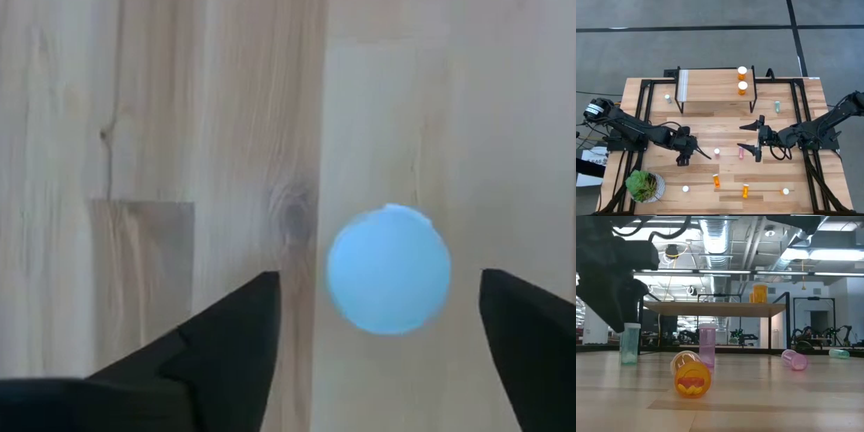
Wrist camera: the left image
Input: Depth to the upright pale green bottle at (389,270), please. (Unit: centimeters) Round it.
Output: 9cm
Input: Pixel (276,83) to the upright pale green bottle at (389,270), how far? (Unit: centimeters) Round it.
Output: 10cm
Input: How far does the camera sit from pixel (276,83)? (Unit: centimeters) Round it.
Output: 16cm
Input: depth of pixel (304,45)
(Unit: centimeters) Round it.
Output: 16cm
